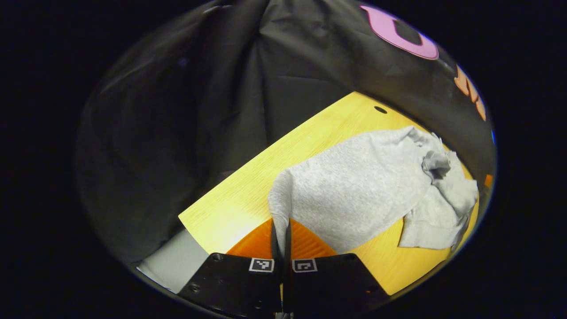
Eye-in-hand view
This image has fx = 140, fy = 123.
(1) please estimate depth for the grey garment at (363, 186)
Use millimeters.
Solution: That's 176 mm.
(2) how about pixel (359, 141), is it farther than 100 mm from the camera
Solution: Yes.
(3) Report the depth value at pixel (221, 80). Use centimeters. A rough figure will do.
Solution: 39 cm, roughly.
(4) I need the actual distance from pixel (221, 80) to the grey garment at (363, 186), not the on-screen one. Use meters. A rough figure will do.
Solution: Best guess: 0.54 m.
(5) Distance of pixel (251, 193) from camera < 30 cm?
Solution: Yes.
